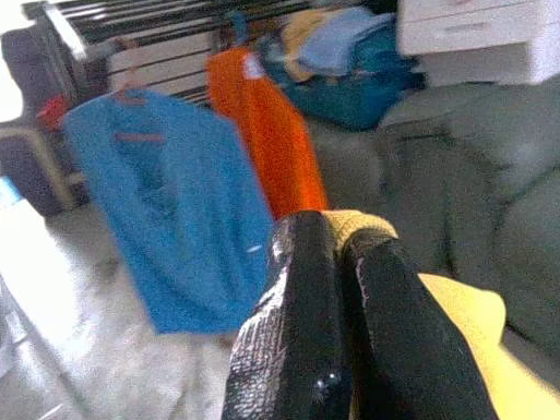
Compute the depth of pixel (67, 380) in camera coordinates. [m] 1.097 m
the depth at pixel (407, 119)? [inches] 39.8 in
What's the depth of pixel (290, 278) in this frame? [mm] 71 mm
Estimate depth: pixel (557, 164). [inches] 34.1 in
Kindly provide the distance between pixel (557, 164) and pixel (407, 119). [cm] 32.6 cm
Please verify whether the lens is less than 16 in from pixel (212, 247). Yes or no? no
